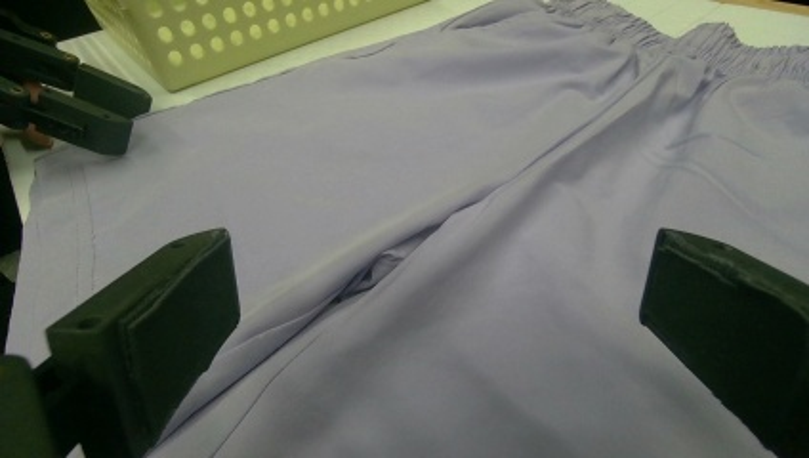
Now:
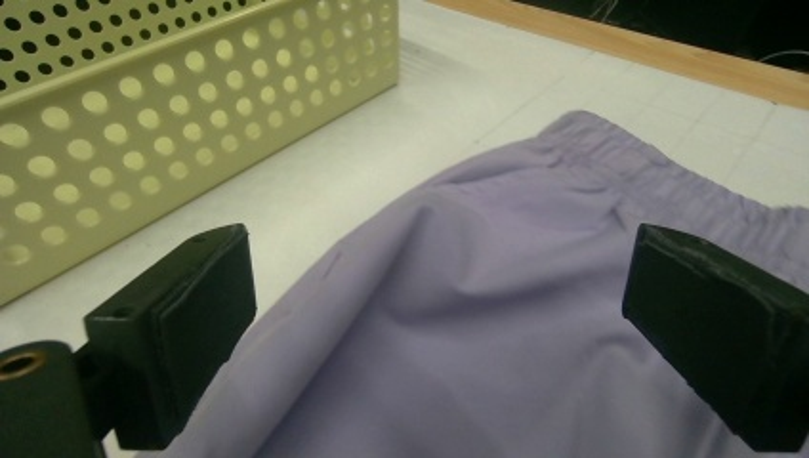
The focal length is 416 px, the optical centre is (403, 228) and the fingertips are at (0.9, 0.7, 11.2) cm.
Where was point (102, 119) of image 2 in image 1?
out of view
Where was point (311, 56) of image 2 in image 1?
out of view
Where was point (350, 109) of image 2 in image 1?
[401, 10]
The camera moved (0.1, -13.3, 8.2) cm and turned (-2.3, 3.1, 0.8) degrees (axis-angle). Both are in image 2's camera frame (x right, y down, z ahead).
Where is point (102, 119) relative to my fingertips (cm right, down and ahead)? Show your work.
Match in image 1: out of view, so can't triangulate
Estimated depth ≈ 17.5 cm
Right of the camera ≈ -12.8 cm
Down from the camera ≈ -4.7 cm
Offset = (right, down, depth) - fingertips = (-12.8, -4.7, 17.5) - (0.9, 0.7, 11.2) = (-13.7, -5.4, 6.3) cm
Is that point where the fingertips would close? no
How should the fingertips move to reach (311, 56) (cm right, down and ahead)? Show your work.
Match in image 1: out of view, so can't triangulate
Estimated depth ≈ 23.3 cm
Right of the camera = (x - centre x) * depth / focal length = (311 - 403) * 23.3 / 416 = -5.2 cm
Down from the camera = (y - centre y) * depth / focal length = (56 - 228) * 23.3 / 416 = -9.6 cm
Offset = (right, down, depth) - fingertips = (-5.2, -9.6, 23.3) - (0.9, 0.7, 11.2) = (-6.1, -10.3, 12.1) cm
Is that point where the fingertips would close? no
